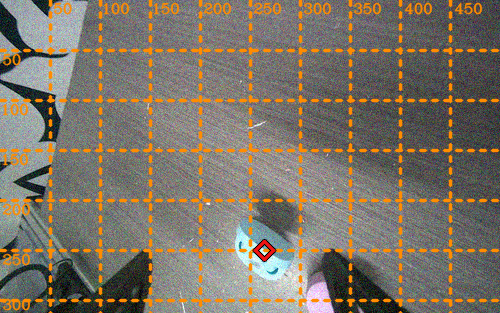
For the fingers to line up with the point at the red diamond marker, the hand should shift 2.0 cm to the right.
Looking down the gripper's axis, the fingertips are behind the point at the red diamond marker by 4.2 cm.
